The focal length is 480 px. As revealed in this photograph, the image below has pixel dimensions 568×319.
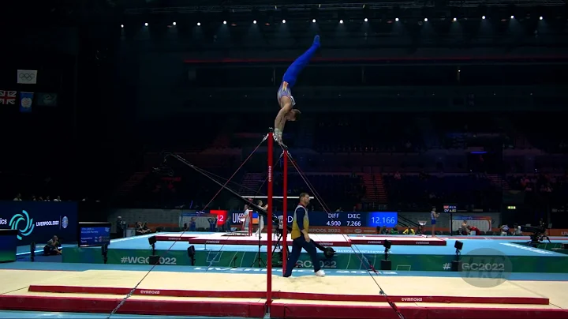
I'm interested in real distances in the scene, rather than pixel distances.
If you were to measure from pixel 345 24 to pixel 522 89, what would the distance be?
1281cm

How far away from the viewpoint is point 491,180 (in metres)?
28.1

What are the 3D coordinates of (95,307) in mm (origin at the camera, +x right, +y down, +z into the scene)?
(-2469, 1933, 6258)

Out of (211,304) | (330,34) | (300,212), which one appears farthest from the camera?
(330,34)

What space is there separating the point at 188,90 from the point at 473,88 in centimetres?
1784

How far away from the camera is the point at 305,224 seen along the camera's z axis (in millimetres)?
8180

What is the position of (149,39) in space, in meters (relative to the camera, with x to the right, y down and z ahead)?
(-7.08, -6.34, 25.22)

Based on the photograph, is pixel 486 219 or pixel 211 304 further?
pixel 486 219

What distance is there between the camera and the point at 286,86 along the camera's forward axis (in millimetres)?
8492

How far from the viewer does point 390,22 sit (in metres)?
23.9

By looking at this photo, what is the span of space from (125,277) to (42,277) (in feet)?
5.31

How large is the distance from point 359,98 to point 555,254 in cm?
1980

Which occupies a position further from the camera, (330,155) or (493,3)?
(330,155)

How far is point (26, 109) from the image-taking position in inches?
773

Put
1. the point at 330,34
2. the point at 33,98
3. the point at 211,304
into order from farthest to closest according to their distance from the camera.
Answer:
1. the point at 330,34
2. the point at 33,98
3. the point at 211,304

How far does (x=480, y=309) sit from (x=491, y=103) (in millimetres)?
26505

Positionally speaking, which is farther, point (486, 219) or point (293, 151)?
point (293, 151)

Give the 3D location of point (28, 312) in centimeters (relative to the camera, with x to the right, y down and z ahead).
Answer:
(-332, 198, 622)

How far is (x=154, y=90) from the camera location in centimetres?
2862

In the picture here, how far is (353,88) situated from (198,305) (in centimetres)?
2553

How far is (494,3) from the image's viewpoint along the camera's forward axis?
21.5m

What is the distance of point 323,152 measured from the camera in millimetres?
30703

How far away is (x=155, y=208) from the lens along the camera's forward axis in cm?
2497
